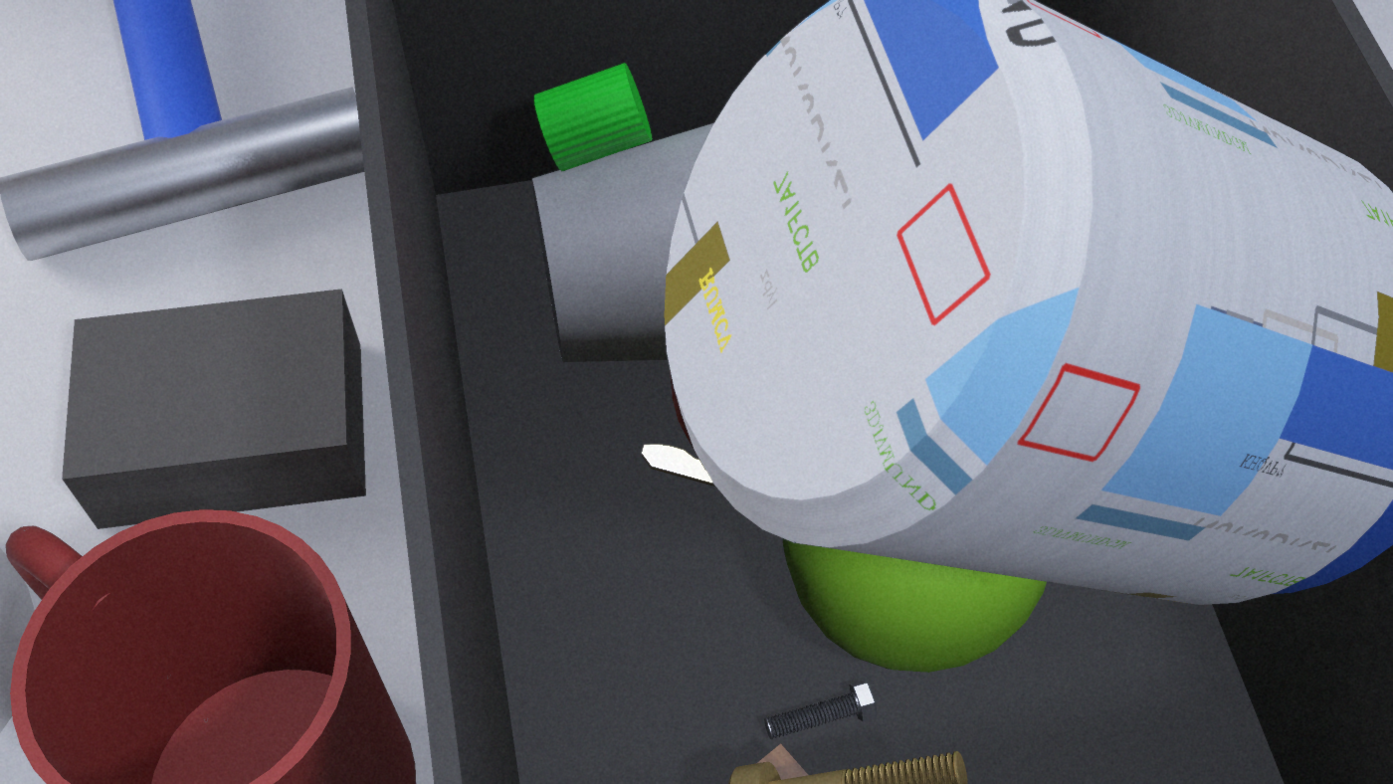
Prompt: Measure how far the bolt located at <825, 711> and the block located at <215, 408> are from each other.
Response: around 7.3 inches

Prompt: Measure how far the hammer located at <179, 147> and the jar located at <1034, 310> are from each other.
Response: around 14.1 inches

Prompt: Measure how far pixel <416, 430> and pixel <534, 226> are from each other.
Response: around 9.4 inches

Prompt: Measure how far pixel <992, 52> and pixel <180, 497> are from each other.
Response: around 11.9 inches

